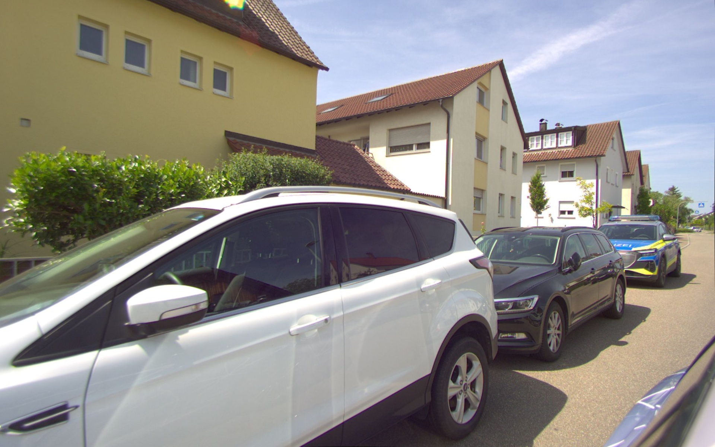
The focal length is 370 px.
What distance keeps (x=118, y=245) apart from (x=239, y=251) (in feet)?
4.81

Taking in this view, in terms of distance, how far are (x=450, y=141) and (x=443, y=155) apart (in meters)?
0.67

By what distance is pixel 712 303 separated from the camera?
22.8ft

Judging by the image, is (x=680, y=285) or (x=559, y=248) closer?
(x=559, y=248)

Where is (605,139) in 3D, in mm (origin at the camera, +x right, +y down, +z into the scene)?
(19588, -5951, 28654)

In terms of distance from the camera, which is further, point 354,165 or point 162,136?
point 354,165

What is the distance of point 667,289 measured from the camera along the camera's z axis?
27.5 feet

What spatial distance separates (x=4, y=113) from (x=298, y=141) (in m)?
6.86

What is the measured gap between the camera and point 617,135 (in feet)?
103

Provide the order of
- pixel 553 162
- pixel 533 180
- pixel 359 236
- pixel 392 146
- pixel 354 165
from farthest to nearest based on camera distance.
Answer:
1. pixel 553 162
2. pixel 533 180
3. pixel 392 146
4. pixel 354 165
5. pixel 359 236

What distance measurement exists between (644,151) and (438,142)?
39890mm

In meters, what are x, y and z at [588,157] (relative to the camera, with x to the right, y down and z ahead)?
(18.12, -4.56, 28.37)

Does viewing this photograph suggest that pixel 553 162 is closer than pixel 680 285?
No

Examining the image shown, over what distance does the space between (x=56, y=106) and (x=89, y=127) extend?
2.09 ft

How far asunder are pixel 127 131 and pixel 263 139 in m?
3.54

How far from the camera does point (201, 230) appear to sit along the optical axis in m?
1.51

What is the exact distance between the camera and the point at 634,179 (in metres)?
39.0

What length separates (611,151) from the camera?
29.6 m

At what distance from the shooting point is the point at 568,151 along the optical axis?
29508 millimetres

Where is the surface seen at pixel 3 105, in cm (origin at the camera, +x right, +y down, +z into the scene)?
(-656, -207, 696)

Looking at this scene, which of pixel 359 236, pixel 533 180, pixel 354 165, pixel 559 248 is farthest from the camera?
pixel 533 180

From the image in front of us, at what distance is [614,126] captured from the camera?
29938mm

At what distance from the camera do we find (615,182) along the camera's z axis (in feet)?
100
